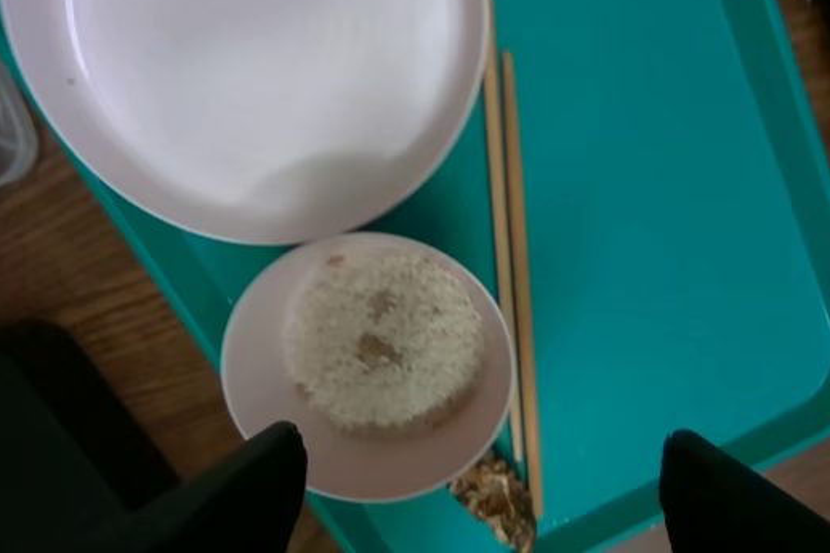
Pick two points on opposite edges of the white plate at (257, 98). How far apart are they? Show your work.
Actual span ≈ 17.2 cm
Edges: (44, 109), (470, 109)
Span in the image = 470 - 44 = 426 px
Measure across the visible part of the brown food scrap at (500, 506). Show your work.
Actual span ≈ 2.7 cm
Edges: (486, 521), (523, 484)
Span in the image = sqrt((523 - 486)^2 + (521 - 484)^2) = 52 px
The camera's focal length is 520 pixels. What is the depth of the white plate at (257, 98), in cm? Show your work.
Distance = focal length * actual span / span in the image = 520 * 17.2 / 426 = 21.0 cm
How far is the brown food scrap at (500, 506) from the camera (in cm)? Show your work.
Distance = focal length * actual span / span in the image = 520 * 2.7 / 52 = 27.0 cm
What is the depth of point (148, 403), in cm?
25.9
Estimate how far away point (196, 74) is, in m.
0.223
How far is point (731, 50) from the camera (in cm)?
24.5
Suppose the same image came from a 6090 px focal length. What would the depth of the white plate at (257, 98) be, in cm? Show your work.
Distance = focal length * actual span / span in the image = 6090 * 17.2 / 426 = 245.9 cm
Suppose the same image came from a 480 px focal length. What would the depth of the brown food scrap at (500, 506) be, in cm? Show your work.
Distance = focal length * actual span / span in the image = 480 * 2.7 / 52 = 24.9 cm
